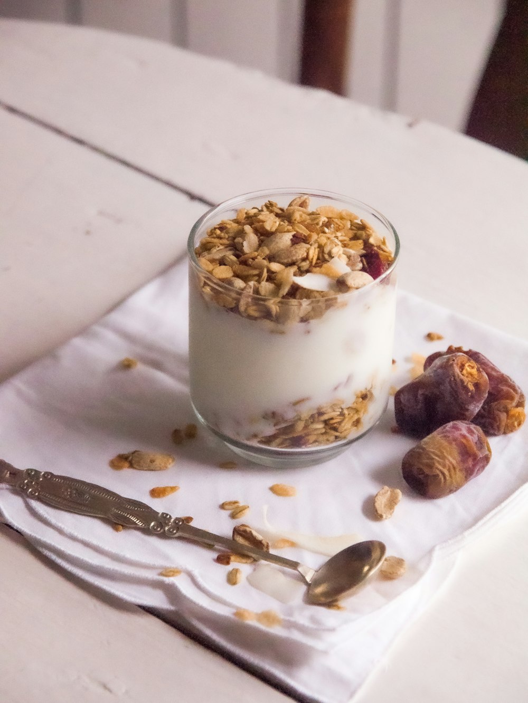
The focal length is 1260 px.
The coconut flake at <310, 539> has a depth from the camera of 44.3 centimeters.
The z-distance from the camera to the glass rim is 50.4 centimeters.
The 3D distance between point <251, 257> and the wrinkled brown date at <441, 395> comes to 9.1 centimeters.
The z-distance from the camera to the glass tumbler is 43.3 centimeters.
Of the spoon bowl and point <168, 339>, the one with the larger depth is point <168, 339>.
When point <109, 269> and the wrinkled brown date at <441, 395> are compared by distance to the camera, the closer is the wrinkled brown date at <441, 395>.
